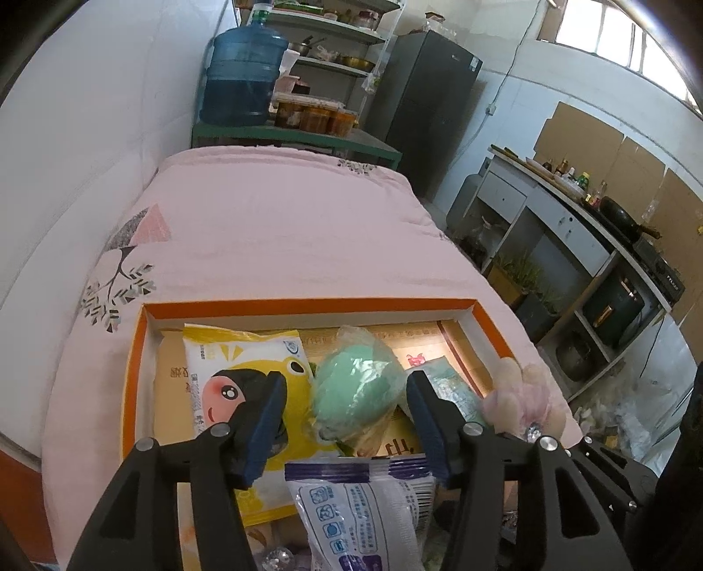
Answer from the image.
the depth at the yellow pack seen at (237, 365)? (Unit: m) ~0.130 m
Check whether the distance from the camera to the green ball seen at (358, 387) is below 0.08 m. No
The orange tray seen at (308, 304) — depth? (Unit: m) ~0.188 m
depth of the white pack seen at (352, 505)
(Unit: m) ~0.078 m
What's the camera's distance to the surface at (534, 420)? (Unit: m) ~0.124 m
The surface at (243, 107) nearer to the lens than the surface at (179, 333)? No
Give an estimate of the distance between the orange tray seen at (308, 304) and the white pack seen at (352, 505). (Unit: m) ~0.136 m
